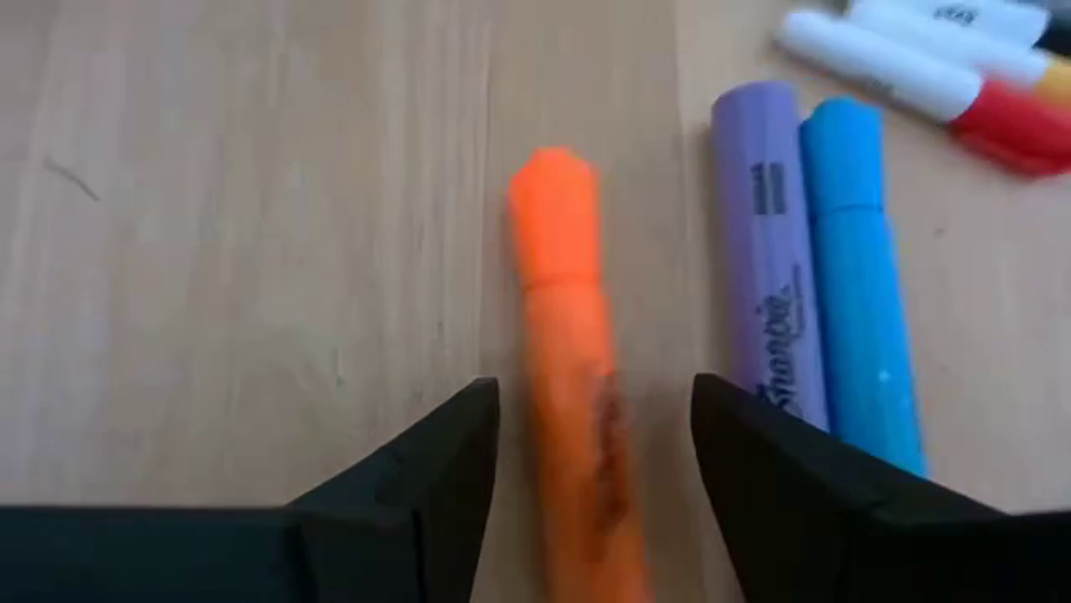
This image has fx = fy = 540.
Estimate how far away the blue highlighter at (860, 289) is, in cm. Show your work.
Actual span ≈ 1.6 cm
Endpoints: (817, 295), (898, 284)
Apparent span = √((898 − 817)² + (295 − 284)²) = 82 px
Distance from the camera = focal length × actual span ÷ apparent span = 540 × 1.6 ÷ 82 = 10.5 cm
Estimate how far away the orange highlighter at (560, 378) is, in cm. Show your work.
Actual span ≈ 1.7 cm
Endpoints: (527, 383), (615, 372)
Apparent span = √((615 − 527)² + (383 − 372)²) = 89 px
Distance from the camera = focal length × actual span ÷ apparent span = 540 × 1.7 ÷ 89 = 10.3 cm
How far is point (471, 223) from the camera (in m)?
0.116
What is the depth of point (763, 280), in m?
0.105
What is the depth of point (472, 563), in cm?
8.5
